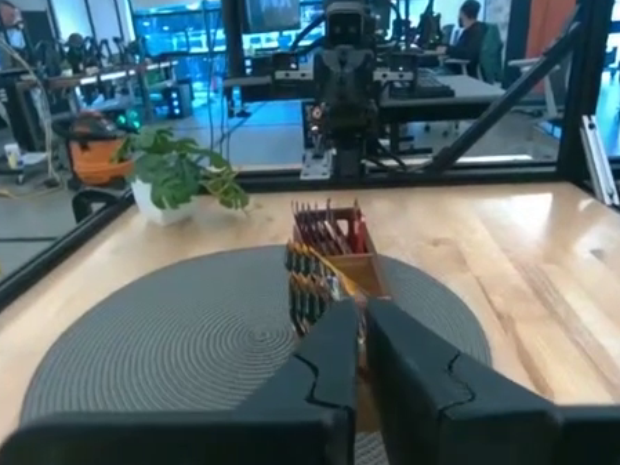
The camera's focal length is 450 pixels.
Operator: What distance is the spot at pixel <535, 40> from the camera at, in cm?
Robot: 368.1 cm or so.
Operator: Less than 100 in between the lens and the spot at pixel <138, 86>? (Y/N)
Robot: N.
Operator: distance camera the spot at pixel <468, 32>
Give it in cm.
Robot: 353.7 cm, roughly.
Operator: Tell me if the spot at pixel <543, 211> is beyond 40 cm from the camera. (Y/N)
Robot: Y.
